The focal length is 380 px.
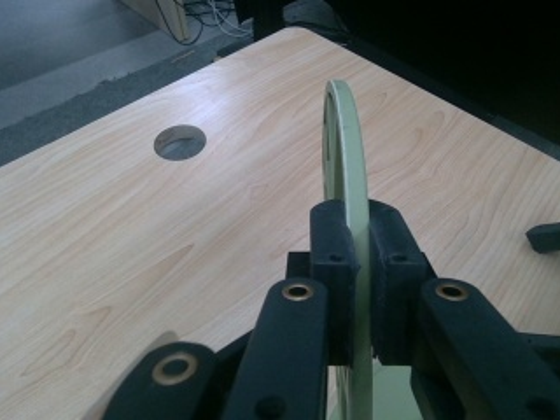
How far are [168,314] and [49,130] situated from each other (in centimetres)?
121.3

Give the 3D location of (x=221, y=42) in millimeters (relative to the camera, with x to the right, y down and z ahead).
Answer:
(-232, -673, 1550)

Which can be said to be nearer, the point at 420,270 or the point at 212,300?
the point at 420,270

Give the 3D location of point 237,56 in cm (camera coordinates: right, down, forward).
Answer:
(-5.0, -18.4, 46.1)

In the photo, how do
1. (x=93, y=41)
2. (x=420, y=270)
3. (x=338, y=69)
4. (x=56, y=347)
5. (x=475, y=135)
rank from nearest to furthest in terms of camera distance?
(x=420, y=270) < (x=56, y=347) < (x=475, y=135) < (x=338, y=69) < (x=93, y=41)

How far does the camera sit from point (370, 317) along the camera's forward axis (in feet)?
0.281

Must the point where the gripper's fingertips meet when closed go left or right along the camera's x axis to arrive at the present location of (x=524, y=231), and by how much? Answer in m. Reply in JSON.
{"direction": "right", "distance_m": 0.188}

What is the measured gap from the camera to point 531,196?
0.326 m

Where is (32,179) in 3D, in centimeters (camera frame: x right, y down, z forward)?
(-21.6, -2.7, 35.0)

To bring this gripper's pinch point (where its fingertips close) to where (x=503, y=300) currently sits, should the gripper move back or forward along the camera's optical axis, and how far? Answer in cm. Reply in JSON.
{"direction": "forward", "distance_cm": 15.8}

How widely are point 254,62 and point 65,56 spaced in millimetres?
1358

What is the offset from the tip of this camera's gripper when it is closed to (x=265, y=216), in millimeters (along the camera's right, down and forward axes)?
(-31, -2, 209)

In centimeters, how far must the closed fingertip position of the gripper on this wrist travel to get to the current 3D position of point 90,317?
23.0

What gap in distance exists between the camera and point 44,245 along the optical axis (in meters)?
0.309

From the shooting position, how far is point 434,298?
6.9 centimetres

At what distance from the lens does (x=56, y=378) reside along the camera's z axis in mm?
250

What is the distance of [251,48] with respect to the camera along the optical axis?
0.473 m

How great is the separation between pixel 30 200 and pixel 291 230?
0.725ft

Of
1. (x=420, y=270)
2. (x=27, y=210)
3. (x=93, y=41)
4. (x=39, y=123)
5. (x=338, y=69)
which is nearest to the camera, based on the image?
(x=420, y=270)

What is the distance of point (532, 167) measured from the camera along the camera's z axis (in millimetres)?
347

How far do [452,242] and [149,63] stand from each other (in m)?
1.441

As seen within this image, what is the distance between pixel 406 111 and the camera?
399mm

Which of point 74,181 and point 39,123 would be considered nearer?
point 74,181

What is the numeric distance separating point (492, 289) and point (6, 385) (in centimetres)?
33.5

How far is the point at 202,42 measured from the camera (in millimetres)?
1550

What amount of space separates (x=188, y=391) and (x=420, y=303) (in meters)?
0.044

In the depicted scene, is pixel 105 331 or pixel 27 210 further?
pixel 27 210
